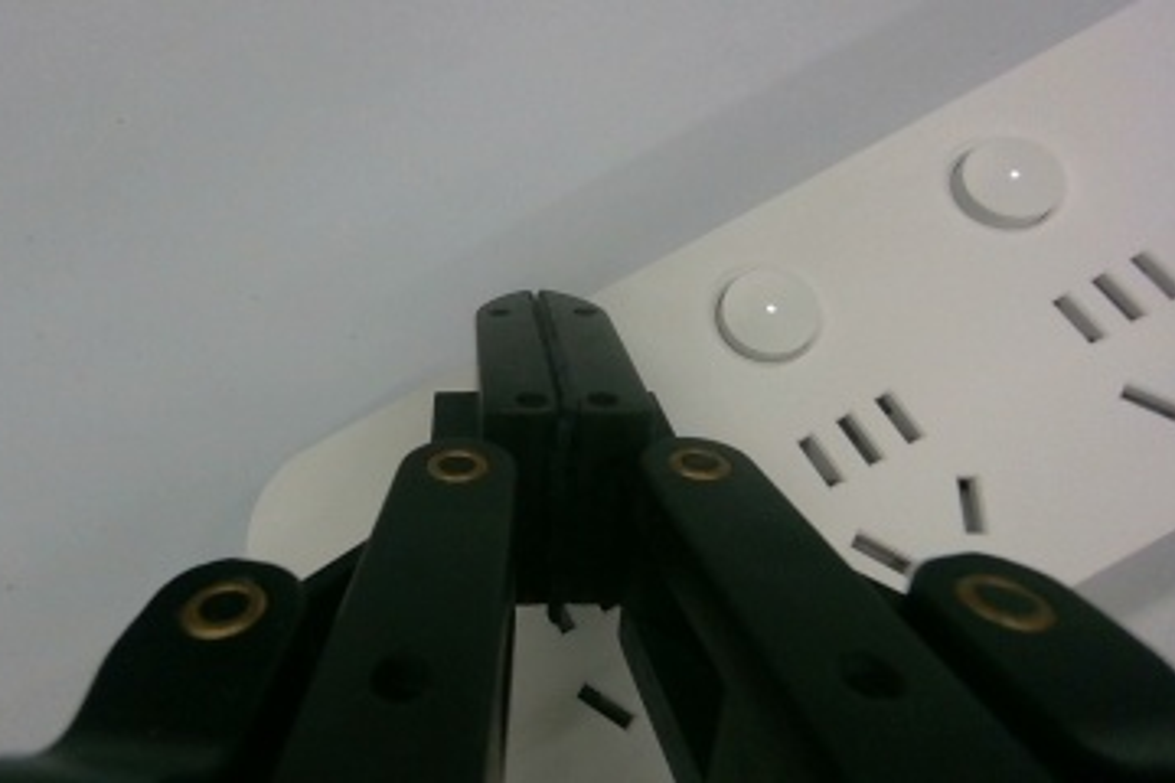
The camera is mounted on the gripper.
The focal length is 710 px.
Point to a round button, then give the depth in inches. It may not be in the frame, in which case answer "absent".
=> x=768, y=311, 4.2 inches
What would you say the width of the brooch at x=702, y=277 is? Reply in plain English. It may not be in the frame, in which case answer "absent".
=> absent
